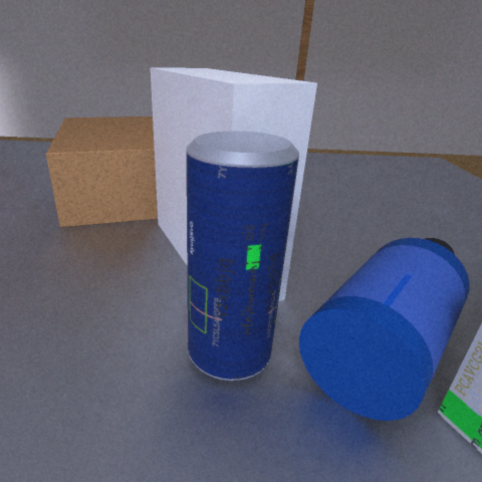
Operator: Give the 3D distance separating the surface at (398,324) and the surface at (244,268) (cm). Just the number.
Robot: 7.6
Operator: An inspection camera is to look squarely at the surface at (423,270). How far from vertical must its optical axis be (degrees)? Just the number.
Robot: 13
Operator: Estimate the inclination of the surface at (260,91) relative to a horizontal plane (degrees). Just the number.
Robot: 90
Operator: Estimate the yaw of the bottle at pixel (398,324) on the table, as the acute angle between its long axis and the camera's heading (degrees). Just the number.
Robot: 36
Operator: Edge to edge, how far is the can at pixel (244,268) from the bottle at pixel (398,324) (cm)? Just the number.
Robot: 1.5
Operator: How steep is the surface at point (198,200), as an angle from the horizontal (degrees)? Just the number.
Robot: 90
